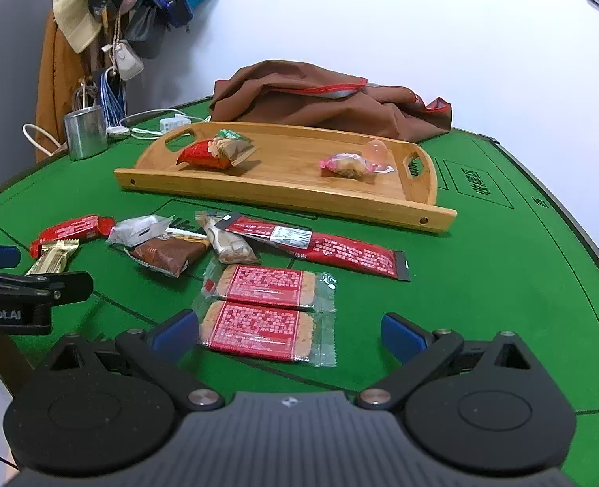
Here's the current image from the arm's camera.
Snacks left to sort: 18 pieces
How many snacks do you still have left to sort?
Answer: I have 18 pieces left to sort.
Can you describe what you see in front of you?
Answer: A green table holds several wrapped snacks and a wooden tray with two more packages on it, with a brown cloth item behind the tray and my black gripper in the foreground.
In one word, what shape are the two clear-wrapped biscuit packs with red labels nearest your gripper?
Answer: Rectangular
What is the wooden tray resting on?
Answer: the green table
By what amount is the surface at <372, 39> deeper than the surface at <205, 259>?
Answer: 20.3 inches.
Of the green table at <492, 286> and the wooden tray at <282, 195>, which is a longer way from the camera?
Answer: The wooden tray.
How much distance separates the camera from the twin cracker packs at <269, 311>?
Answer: 6.8 inches.
